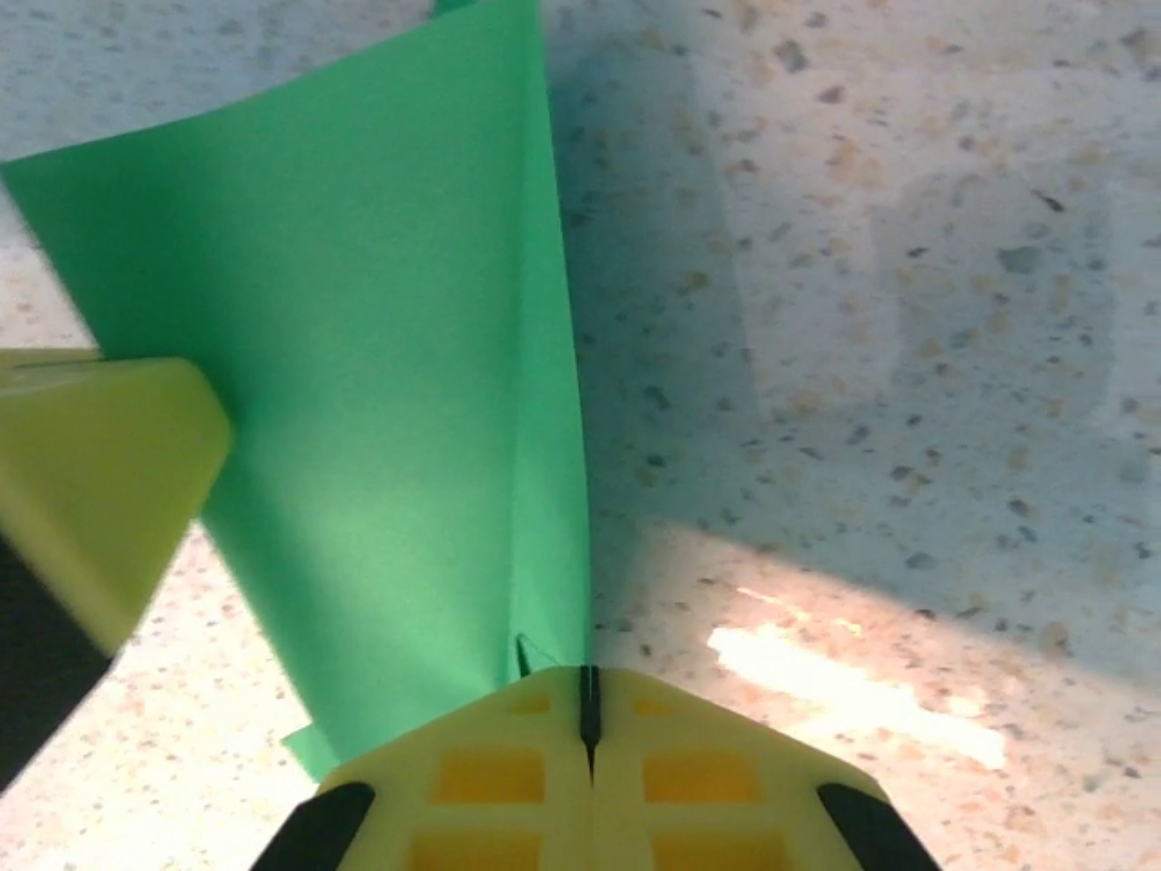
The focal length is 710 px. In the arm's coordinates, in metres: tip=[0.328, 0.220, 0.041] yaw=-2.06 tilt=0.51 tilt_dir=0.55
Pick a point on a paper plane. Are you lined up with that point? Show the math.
Paper plane: at (380, 363)
Going straight down, the gripper lands at: (676, 605)
Offset right in the picture ≈ -0.049 m
Offset up in the picture ≈ 0.042 m
Picture right, in the arm's axes = (cos(yaw), sin(yaw)) = (cos(-2.06), sin(-2.06)) = (-0.470, -0.883)
Picture up, in the arm's axes = (-sin(yaw), cos(yaw)) = (0.883, -0.470)
Move = offset right × picture right + offset up × picture up = -0.049 × (-0.470, -0.883) + 0.042 × (0.883, -0.470) = (0.060, 0.024) m
Goal = tip + move = (0.328, 0.220) + (0.060, 0.024) = (0.388, 0.244) m
Length of the move = √(0.060² + 0.024²) = 0.065 m
Lined up (within 0.02 m)? 0.065 ≥ 0.02, so no
